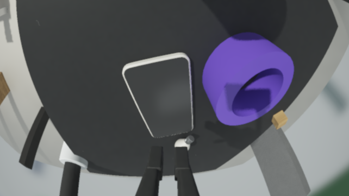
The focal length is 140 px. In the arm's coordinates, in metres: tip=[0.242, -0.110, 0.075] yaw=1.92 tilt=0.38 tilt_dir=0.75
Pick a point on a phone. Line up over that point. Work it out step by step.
Phone: pixel (162, 93)
Spot straight below the gripper: (160, 90)
Offset right in the picture ≈ 0.003 m
Offset up in the picture ≈ -0.005 m
Picture right, in the arm's axes = (cos(yaw), sin(yaw)) = (cos(1.92), sin(1.92)) = (-0.342, 0.940)
Picture up, in the arm's axes = (-sin(yaw), cos(yaw)) = (-0.940, -0.342)
Move = offset right × picture right + offset up × picture up = 0.003 × (-0.342, 0.940) + (-0.005) × (-0.940, -0.342) = (0.004, 0.005) m
Goal = tip + move = (0.242, -0.110) + (0.004, 0.005) = (0.246, -0.105) m
Length of the move = √(0.004² + 0.005²) = 0.006 m
Lined up before the move (within 0.02 m)? 0.006 < 0.02, so yes
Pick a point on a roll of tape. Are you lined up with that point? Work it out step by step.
Roll of tape: pixel (240, 69)
Spot straight below the gripper: (160, 90)
Offset right in the picture ≈ 0.068 m
Offset up in the picture ≈ 0.051 m
Picture right, in the arm's axes = (cos(yaw), sin(yaw)) = (cos(1.92), sin(1.92)) = (-0.342, 0.940)
Picture up, in the arm's axes = (-sin(yaw), cos(yaw)) = (-0.940, -0.342)
Move = offset right × picture right + offset up × picture up = 0.068 × (-0.342, 0.940) + 0.051 × (-0.940, -0.342) = (-0.071, 0.046) m
Goal = tip + move = (0.242, -0.110) + (-0.071, 0.046) = (0.171, -0.064) m
Length of the move = √((-0.071)² + 0.046²) = 0.085 m
Lined up (within 0.02 m)? 0.085 ≥ 0.02, so no
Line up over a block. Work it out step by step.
Block: pixel (279, 119)
Spot straight below the gripper: (160, 90)
Offset right in the picture ≈ 0.289 m
Offset up in the picture ≈ -0.123 m
Picture right, in the arm's axes = (cos(yaw), sin(yaw)) = (cos(1.92), sin(1.92)) = (-0.342, 0.940)
Picture up, in the arm's axes = (-sin(yaw), cos(yaw)) = (-0.940, -0.342)
Move = offset right × picture right + offset up × picture up = 0.289 × (-0.342, 0.940) + (-0.123) × (-0.940, -0.342) = (0.017, 0.314) m
Goal = tip + move = (0.242, -0.110) + (0.017, 0.314) = (0.259, 0.204) m
Length of the move = √(0.017² + 0.314²) = 0.314 m
Lined up before the move (within 0.02 m)? 0.314 ≥ 0.02, so no
